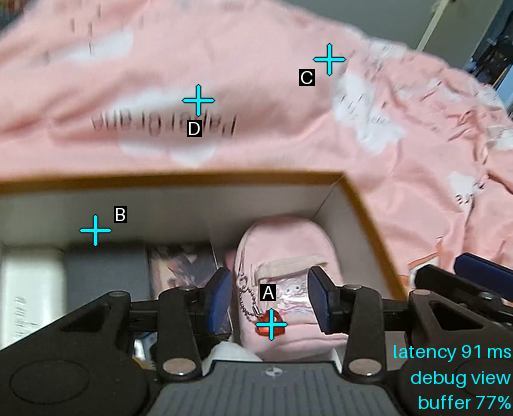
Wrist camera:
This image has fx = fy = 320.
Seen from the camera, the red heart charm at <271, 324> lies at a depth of 22 cm.
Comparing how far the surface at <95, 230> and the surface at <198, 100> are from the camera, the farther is the surface at <198, 100>.
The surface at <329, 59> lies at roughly 47 cm from the camera.
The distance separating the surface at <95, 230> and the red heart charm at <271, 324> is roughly 16 cm.
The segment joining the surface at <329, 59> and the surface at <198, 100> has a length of 24 cm.
